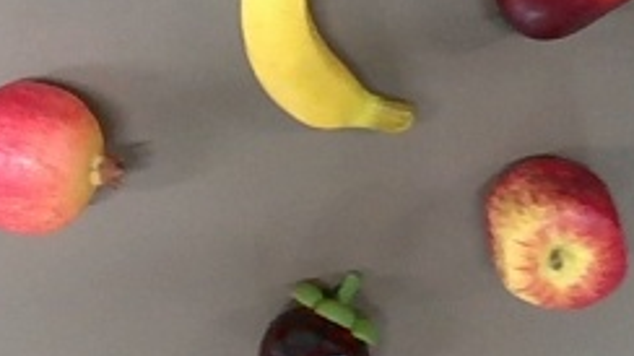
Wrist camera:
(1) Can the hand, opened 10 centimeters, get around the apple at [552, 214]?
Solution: Yes.
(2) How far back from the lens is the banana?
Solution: 50.2 centimeters.
